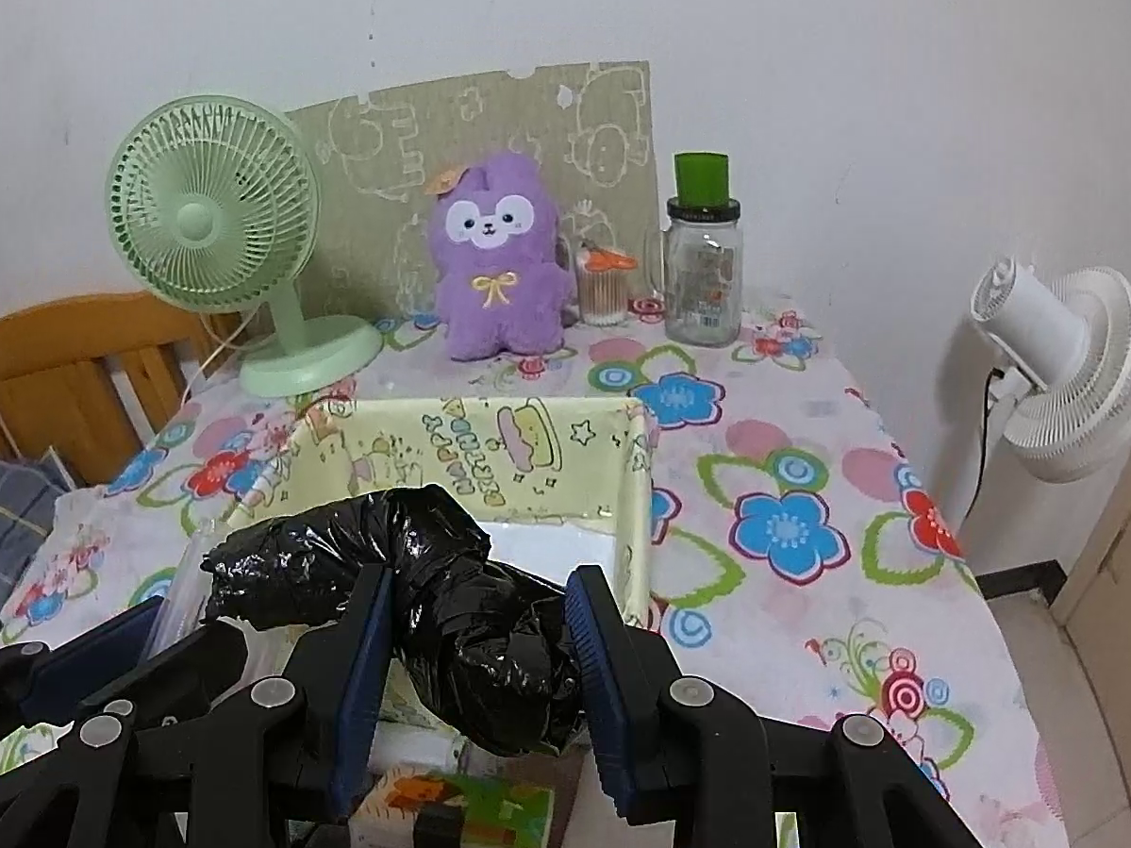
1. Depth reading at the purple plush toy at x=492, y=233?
From where the picture was taken, the purple plush toy at x=492, y=233 is about 0.547 m away.
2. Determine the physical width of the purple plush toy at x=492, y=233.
To fit around the purple plush toy at x=492, y=233, the fingers should spread 0.121 m.
